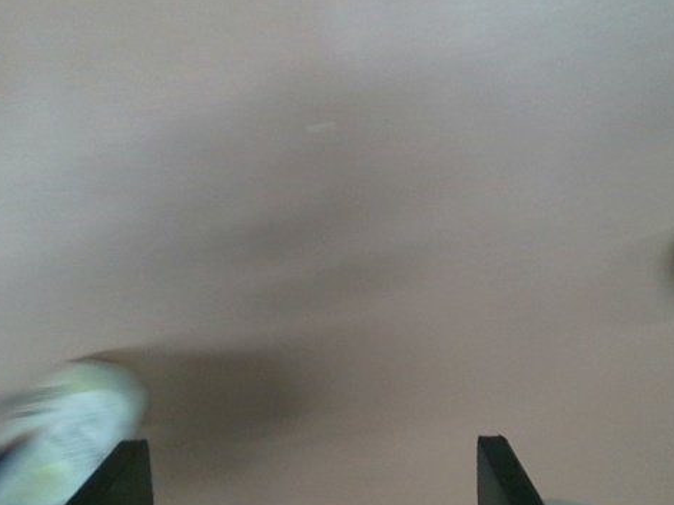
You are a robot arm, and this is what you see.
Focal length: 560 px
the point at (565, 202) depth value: 14 inches.
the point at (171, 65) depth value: 14 inches.
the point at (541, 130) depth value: 14 inches.
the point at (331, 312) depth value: 16 inches.
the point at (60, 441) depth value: 15 inches.
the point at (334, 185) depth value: 15 inches.
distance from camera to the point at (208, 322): 17 inches.
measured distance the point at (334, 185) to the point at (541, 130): 5 inches.
